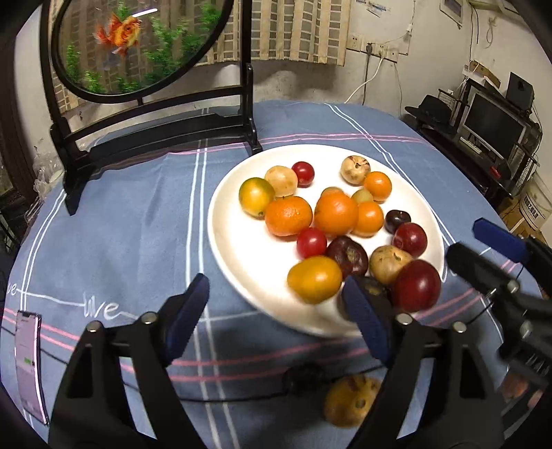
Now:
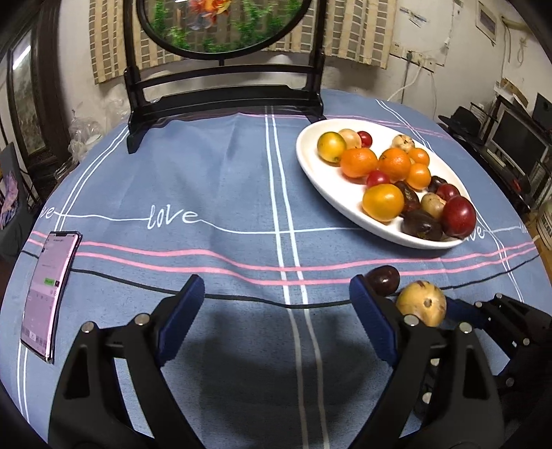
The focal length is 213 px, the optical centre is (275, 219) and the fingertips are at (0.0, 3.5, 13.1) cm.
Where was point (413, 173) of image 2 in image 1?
[362, 218]
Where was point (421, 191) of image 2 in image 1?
[373, 237]
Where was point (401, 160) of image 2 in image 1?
[343, 207]
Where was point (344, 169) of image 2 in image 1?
[269, 227]
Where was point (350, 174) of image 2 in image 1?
[276, 233]
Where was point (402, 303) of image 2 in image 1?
[328, 406]
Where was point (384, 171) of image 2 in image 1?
[319, 227]
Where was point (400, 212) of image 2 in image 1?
[337, 287]
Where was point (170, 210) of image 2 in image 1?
[95, 302]
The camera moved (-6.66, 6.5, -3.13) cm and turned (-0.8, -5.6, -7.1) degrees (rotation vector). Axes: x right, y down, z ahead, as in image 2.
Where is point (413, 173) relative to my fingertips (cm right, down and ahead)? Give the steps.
In image 1: (362, 218)
Lens distortion: too large to triangulate
Depth ≈ 22.7 cm
Right of the camera ≈ 17.6 cm
Down from the camera ≈ -5.8 cm
Offset = (right, down, depth) − fingertips = (17.6, -5.8, 22.7) − (0.0, 3.5, 13.1) = (17.6, -9.3, 9.6) cm
Would the fingertips close on that exact spot? no
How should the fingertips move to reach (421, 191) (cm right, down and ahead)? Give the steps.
In image 1: (373, 237)
Lens distortion: too large to triangulate
Depth ≈ 24.1 cm
Right of the camera ≈ 20.0 cm
Down from the camera ≈ -3.8 cm
Offset = (right, down, depth) − fingertips = (20.0, -3.8, 24.1) − (0.0, 3.5, 13.1) = (20.0, -7.3, 11.0) cm
Would the fingertips close on that exact spot? no
